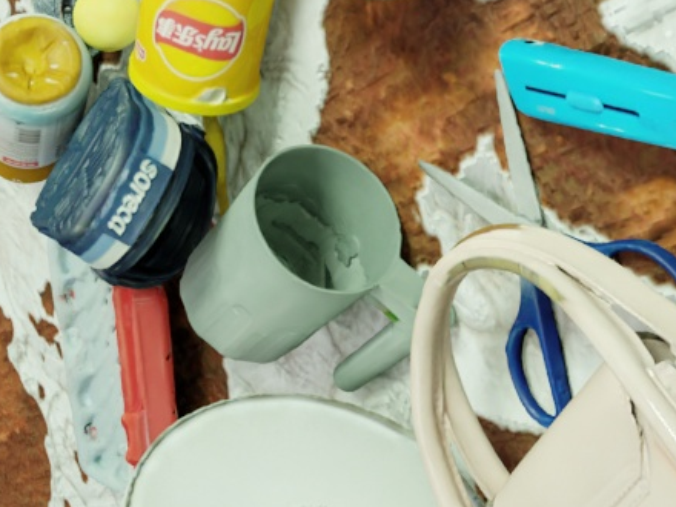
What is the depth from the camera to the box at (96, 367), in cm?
95.1
